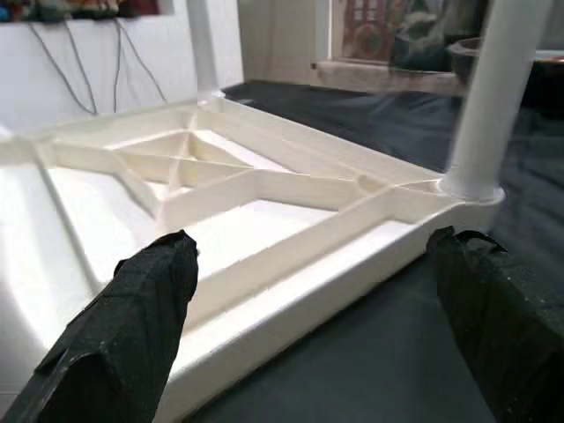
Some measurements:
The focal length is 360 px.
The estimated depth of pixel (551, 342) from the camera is 2 in.
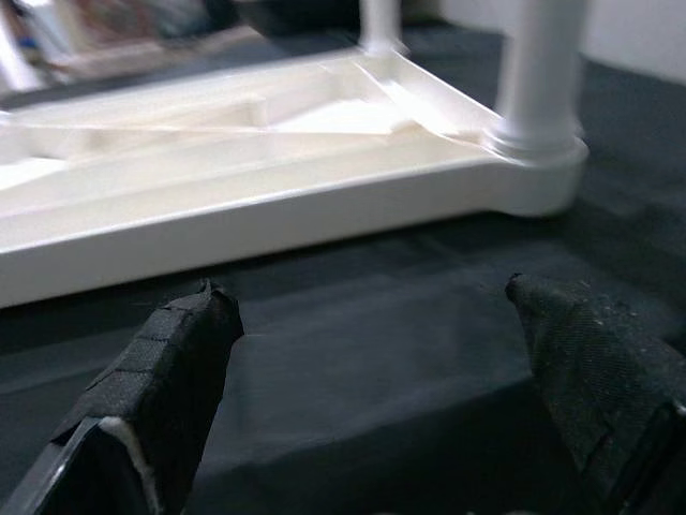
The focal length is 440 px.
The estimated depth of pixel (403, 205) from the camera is 9 in.
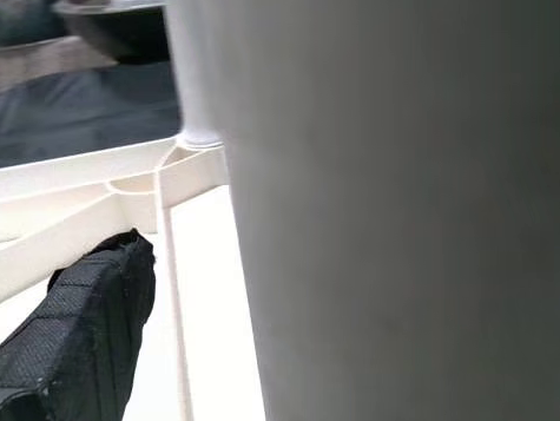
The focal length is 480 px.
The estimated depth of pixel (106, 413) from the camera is 3 in.
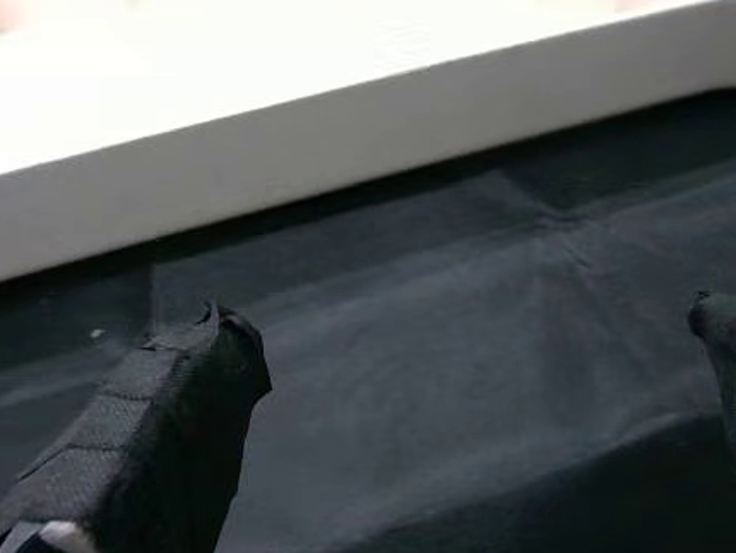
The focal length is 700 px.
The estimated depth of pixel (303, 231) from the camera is 9 in.
